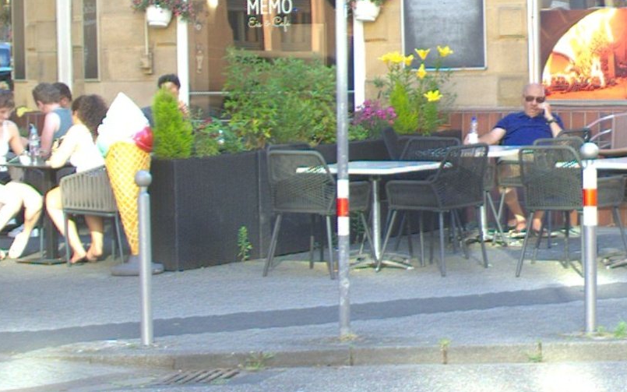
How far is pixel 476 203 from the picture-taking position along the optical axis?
60.6 feet

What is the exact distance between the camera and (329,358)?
1455cm

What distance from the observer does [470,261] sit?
19.4m

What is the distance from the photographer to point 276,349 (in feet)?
48.8

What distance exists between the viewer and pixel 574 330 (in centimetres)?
1516

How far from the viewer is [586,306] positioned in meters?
16.3

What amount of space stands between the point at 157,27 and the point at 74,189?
4465mm

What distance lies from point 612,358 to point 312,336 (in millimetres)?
1963

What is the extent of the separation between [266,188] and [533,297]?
11.3 ft

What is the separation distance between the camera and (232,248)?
19.4 m

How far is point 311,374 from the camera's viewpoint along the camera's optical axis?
14239 millimetres

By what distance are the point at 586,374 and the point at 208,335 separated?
2678 mm

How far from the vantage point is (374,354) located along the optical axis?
14531mm

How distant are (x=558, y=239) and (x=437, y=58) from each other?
6.60ft

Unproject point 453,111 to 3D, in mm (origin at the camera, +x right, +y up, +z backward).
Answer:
(1144, 684, -21789)

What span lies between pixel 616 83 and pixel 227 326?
23.1 feet

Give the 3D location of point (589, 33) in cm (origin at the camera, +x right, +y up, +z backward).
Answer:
(231, 135, -2233)

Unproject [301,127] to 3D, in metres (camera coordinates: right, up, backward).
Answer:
(-0.10, 0.52, -20.43)
